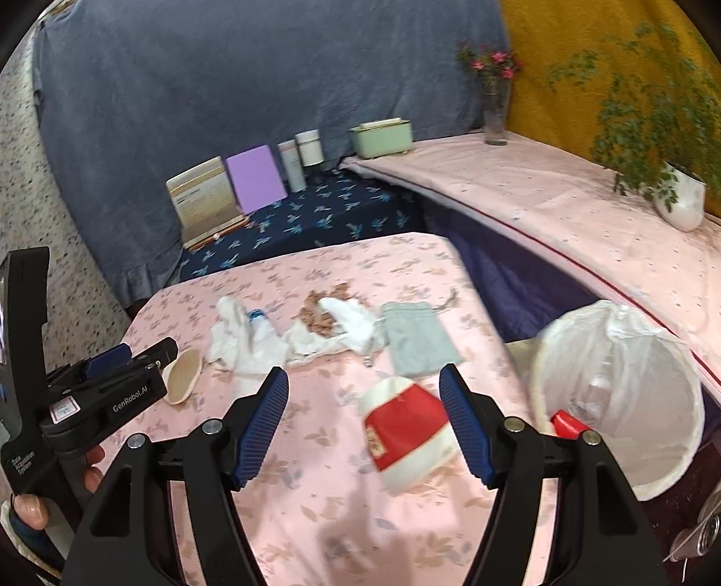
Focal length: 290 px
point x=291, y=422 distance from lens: 26.3 centimeters.
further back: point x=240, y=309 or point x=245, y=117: Point x=245, y=117.
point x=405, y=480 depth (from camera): 18.3 centimeters.
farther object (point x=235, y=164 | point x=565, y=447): Point x=235, y=164.
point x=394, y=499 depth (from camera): 18.9 centimeters.
